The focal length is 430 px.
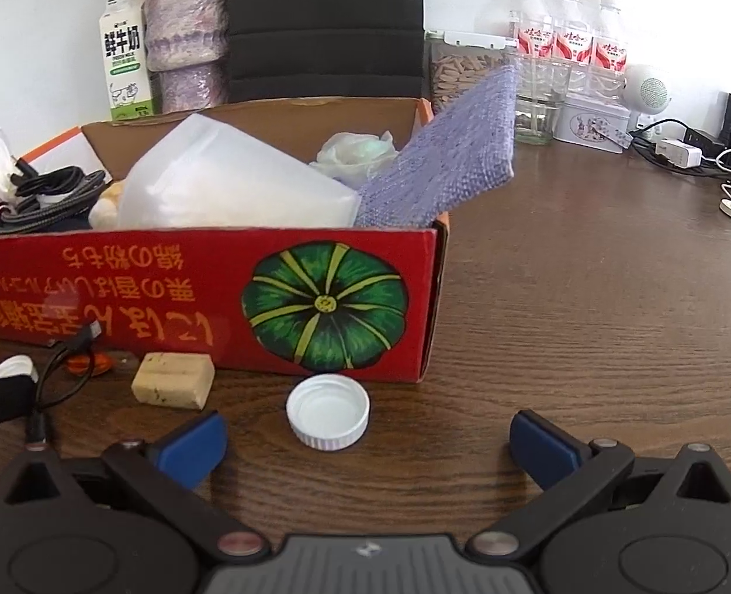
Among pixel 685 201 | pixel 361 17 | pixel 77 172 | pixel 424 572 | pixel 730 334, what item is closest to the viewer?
pixel 424 572

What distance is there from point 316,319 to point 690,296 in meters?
0.241

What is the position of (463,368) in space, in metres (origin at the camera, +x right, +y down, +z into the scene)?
(0.042, 0.031, 0.184)

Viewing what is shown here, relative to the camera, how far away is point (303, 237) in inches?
5.28

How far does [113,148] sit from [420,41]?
1.214 feet

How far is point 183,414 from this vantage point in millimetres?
161

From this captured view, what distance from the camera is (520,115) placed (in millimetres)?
479

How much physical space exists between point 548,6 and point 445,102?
0.226m

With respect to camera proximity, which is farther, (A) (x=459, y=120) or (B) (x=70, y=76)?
(B) (x=70, y=76)

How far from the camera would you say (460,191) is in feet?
0.405

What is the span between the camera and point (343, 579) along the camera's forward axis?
0.155 feet

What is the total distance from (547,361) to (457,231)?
12.4 centimetres

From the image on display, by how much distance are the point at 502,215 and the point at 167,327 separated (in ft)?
0.798

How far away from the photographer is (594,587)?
4.1cm

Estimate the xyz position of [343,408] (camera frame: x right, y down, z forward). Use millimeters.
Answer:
(-8, 40, 155)

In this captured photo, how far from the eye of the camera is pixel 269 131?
336 mm

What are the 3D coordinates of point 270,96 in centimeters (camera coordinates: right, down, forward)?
(-12.6, -26.7, 52.8)

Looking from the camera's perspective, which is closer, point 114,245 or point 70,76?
point 114,245

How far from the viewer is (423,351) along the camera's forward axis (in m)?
0.166

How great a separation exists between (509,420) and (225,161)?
0.149 metres

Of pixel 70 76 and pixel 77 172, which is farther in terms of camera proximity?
pixel 70 76

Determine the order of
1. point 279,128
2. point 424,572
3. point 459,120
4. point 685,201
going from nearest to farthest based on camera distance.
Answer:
point 424,572 < point 459,120 < point 279,128 < point 685,201

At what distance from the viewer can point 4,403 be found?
13.6 cm
